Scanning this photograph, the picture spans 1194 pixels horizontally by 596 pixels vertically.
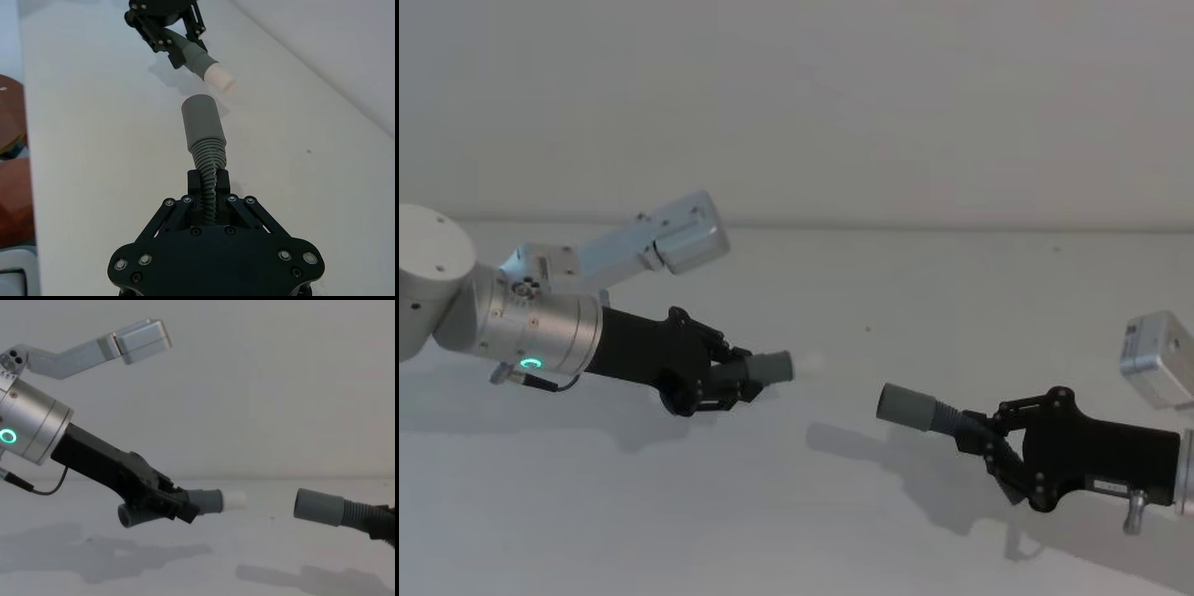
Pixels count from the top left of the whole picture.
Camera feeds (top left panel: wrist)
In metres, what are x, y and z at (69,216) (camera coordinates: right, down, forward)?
(-0.123, 0.065, 0.228)

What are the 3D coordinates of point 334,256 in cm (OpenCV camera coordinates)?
(13.7, 11.0, 24.3)

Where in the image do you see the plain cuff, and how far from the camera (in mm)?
(201, 122), 180 mm

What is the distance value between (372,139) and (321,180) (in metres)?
0.13

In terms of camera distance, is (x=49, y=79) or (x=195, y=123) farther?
(x=49, y=79)

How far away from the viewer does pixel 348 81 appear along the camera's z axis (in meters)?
0.43

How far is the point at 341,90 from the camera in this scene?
45.0 cm

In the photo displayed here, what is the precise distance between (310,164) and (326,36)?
0.902 ft

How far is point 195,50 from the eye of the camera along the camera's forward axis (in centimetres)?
24.8

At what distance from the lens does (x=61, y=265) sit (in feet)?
0.65

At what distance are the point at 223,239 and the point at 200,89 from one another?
0.29 m

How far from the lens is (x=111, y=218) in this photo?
0.23 metres

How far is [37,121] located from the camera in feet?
0.99

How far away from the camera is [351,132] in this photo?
14.61 inches

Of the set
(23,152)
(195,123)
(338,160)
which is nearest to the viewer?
(195,123)

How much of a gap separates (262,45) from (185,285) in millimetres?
512

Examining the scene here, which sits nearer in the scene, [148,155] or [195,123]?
[195,123]

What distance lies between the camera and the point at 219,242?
11.0 centimetres
